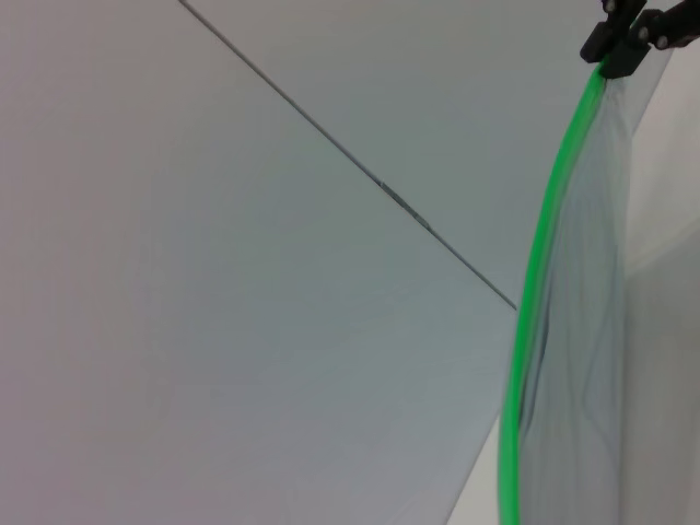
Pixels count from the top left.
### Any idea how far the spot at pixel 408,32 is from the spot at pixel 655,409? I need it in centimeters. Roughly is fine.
In the real scene, the spot at pixel 408,32 and the spot at pixel 655,409 are separated by 29 centimeters, point to point.

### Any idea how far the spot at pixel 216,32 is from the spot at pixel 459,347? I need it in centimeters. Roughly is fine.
In the real scene, the spot at pixel 216,32 and the spot at pixel 459,347 are separated by 26 centimeters, point to point.

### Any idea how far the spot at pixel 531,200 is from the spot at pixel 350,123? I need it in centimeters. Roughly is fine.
In the real scene, the spot at pixel 531,200 and the spot at pixel 350,123 are separated by 16 centimeters, point to point.

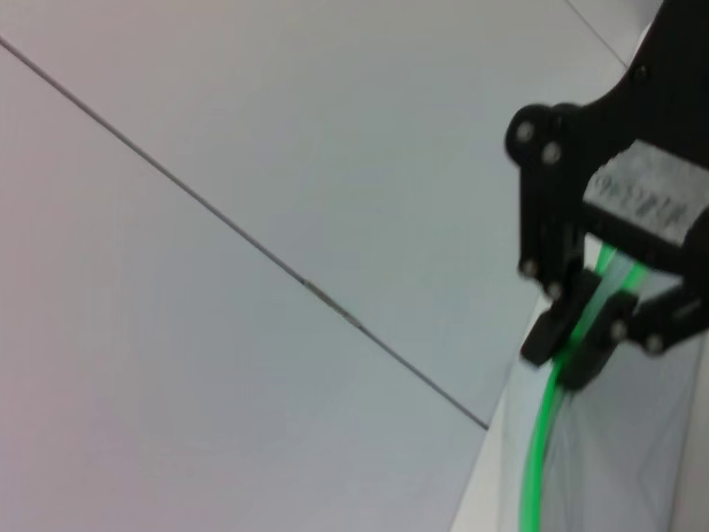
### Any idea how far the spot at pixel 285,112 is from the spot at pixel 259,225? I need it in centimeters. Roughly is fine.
In the real scene, the spot at pixel 285,112 and the spot at pixel 259,225 are separated by 8 centimeters, point to point.

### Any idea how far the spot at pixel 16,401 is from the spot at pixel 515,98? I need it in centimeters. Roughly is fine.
In the real scene, the spot at pixel 16,401 and the spot at pixel 515,98 are separated by 41 centimeters, point to point.

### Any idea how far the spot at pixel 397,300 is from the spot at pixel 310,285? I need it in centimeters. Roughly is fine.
In the real scene, the spot at pixel 397,300 and the spot at pixel 310,285 are separated by 6 centimeters, point to point.

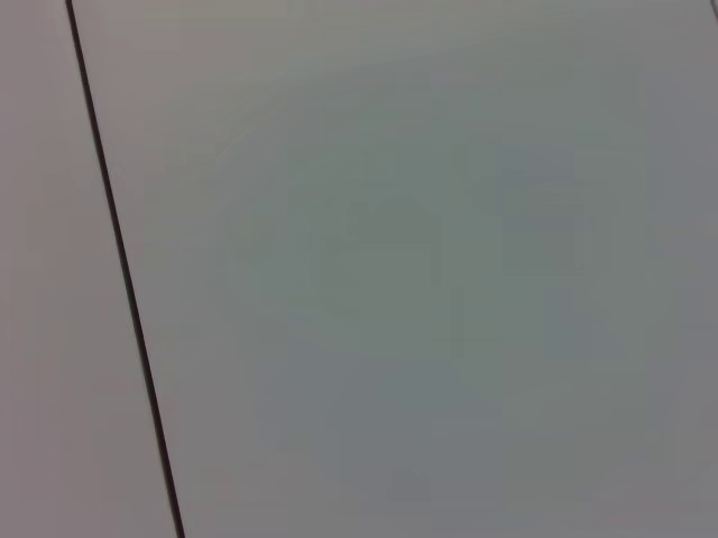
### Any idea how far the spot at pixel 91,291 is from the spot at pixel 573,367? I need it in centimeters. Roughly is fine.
In the real scene, the spot at pixel 91,291 and the spot at pixel 573,367 are separated by 26 centimeters, point to point.

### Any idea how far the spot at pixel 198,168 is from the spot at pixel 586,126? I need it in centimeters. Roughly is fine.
In the real scene, the spot at pixel 198,168 and the spot at pixel 586,126 are separated by 24 centimeters, point to point.

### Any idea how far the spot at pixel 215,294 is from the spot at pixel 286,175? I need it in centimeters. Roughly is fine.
In the real scene, the spot at pixel 215,294 and the spot at pixel 286,175 are separated by 8 centimeters, point to point.

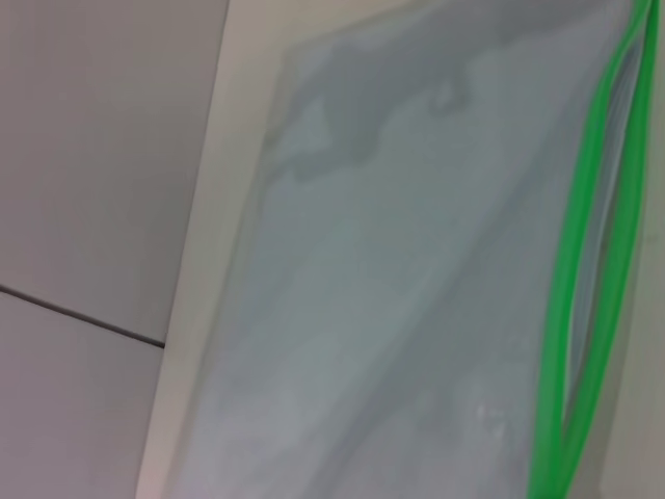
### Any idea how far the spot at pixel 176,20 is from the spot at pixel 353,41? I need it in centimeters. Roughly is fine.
In the real scene, the spot at pixel 176,20 and the spot at pixel 353,41 are separated by 14 centimeters, point to point.

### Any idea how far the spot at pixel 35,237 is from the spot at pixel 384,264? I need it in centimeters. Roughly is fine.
In the real scene, the spot at pixel 35,237 and the spot at pixel 384,264 are separated by 19 centimeters, point to point.

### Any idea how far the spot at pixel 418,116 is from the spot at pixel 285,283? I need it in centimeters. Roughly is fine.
In the real scene, the spot at pixel 418,116 and the spot at pixel 285,283 are separated by 11 centimeters, point to point.

